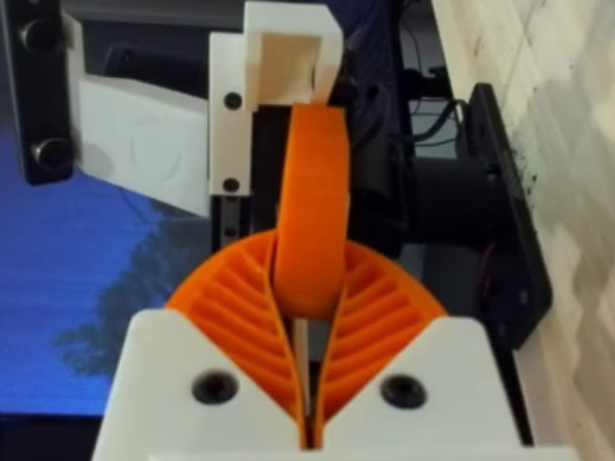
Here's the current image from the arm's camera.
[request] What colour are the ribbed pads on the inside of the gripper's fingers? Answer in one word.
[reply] Orange
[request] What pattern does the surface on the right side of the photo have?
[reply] Light wood grain
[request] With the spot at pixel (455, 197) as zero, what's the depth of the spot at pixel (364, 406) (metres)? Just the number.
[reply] -0.299
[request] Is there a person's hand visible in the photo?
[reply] No, there is no hand in view.
